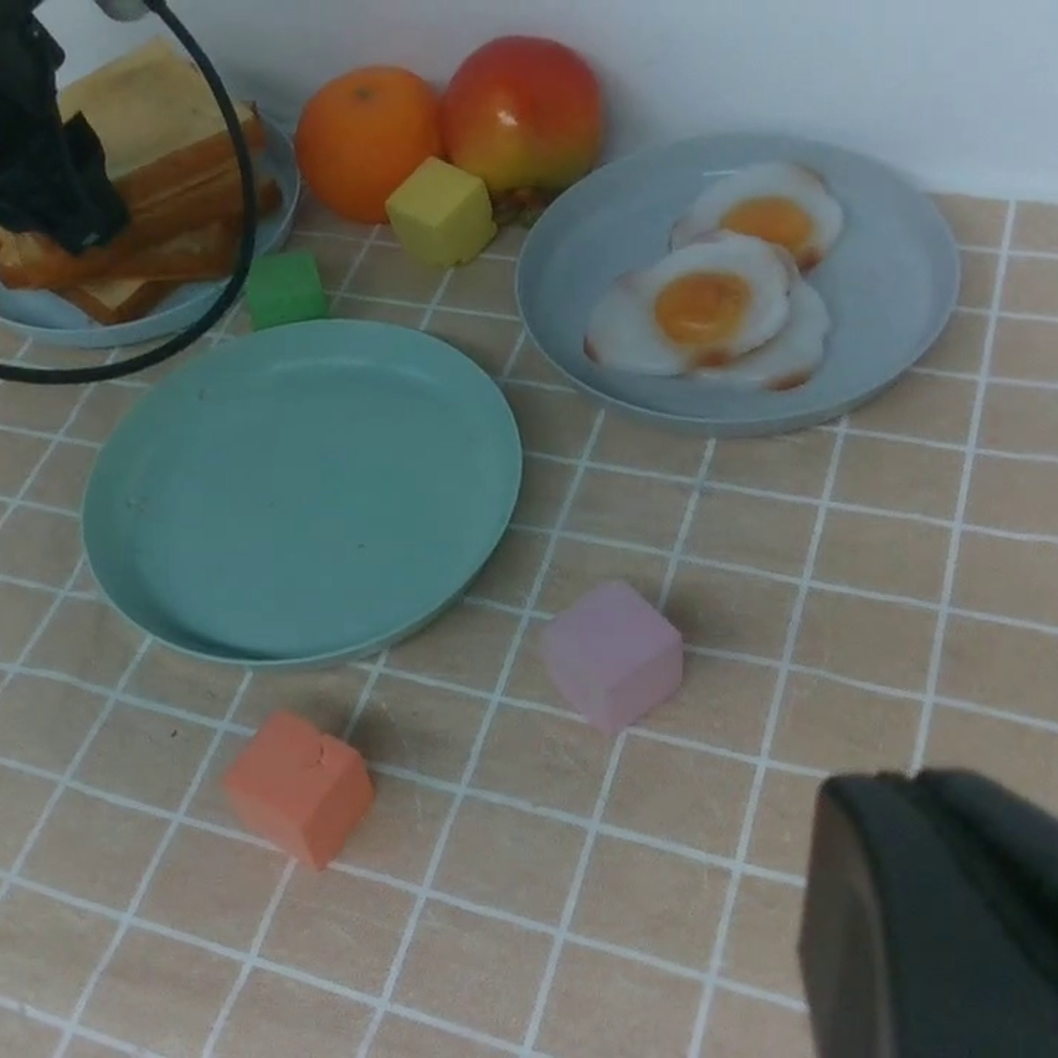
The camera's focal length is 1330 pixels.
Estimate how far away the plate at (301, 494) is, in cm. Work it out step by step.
True size ≈ 18.3 cm
Edges: (85, 494), (517, 494)
Size in the image = 517 − 85 = 432 px
Distance from the camera = focal length × true size / size in the image = 1330 × 18.3 / 432 = 56.3 cm
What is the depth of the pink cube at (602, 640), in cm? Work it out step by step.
True size ≈ 4.6 cm
Edges: (575, 604), (653, 707)
Size in the image = √((653 − 575)² + (707 − 604)²) = 129 px
Distance from the camera = focal length × true size / size in the image = 1330 × 4.6 / 129 = 47.4 cm
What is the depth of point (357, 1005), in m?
0.43
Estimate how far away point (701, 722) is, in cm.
47.3
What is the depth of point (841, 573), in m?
0.50
